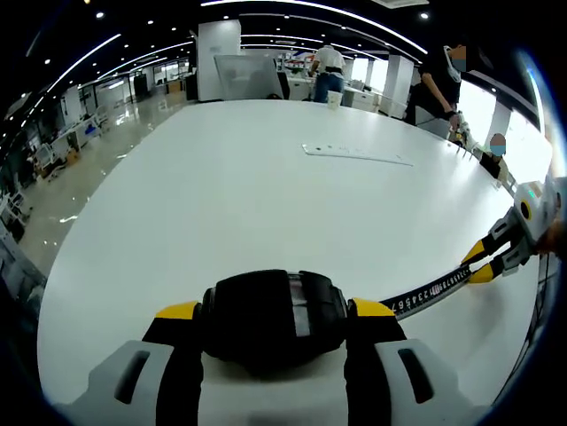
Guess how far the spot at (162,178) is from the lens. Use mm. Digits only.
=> 284
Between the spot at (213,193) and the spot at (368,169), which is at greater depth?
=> spot at (368,169)
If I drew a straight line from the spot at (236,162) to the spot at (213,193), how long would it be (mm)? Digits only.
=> 92
